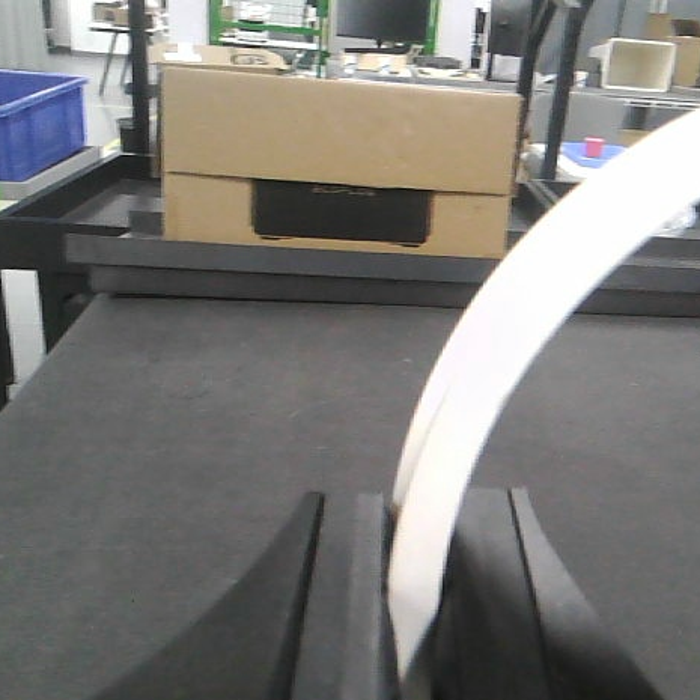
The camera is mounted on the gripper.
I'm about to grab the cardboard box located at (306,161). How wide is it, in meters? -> Approximately 0.213 meters
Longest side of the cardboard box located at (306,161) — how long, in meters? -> Approximately 0.448 meters
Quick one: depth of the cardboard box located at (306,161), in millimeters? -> Approximately 956 millimeters
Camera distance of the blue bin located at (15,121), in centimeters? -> Approximately 146.0 centimeters
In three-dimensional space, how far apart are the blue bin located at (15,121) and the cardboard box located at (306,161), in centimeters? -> Approximately 82.8 centimeters
